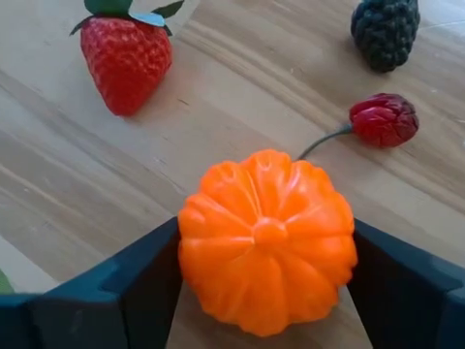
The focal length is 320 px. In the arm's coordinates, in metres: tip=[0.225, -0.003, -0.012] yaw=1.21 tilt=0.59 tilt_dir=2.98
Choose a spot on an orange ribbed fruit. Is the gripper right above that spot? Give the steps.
Orange ribbed fruit: at (265, 254)
Going straight down, the gripper lands at: (265, 230)
Error right in the image: about 0.002 m
Error up in the image: about -0.007 m
Image right, in the arm's axes = (cos(yaw), sin(yaw)) = (cos(1.21), sin(1.21)) = (0.353, 0.936)
Image up, in the arm's axes = (-sin(yaw), cos(yaw)) = (-0.936, 0.353)
Move = error right * image right + error up * image up = 0.002 * (0.353, 0.936) + (-0.007) * (-0.936, 0.353) = (0.007, -0.001) m
Goal = tip + move = (0.225, -0.003) + (0.007, -0.001) = (0.232, -0.004) m
Distance to move = sqrt(0.007^2 + (-0.001)^2) = 0.007 m
Lined up (within 0.02 m)? 0.007 < 0.02, so yes
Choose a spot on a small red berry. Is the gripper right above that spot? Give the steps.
Small red berry: at (385, 118)
Going straight down, the gripper lands at: (265, 230)
Error right in the image: about 0.040 m
Error up in the image: about 0.035 m
Image right, in the arm's axes = (cos(yaw), sin(yaw)) = (cos(1.21), sin(1.21)) = (0.353, 0.936)
Image up, in the arm's axes = (-sin(yaw), cos(yaw)) = (-0.936, 0.353)
Move = error right * image right + error up * image up = 0.040 * (0.353, 0.936) + 0.035 * (-0.936, 0.353) = (-0.019, 0.050) m
Goal = tip + move = (0.225, -0.003) + (-0.019, 0.050) = (0.206, 0.047) m
Distance to move = sqrt((-0.019)^2 + 0.050^2) = 0.053 m
Lined up (within 0.02 m)? 0.053 >= 0.02, so no
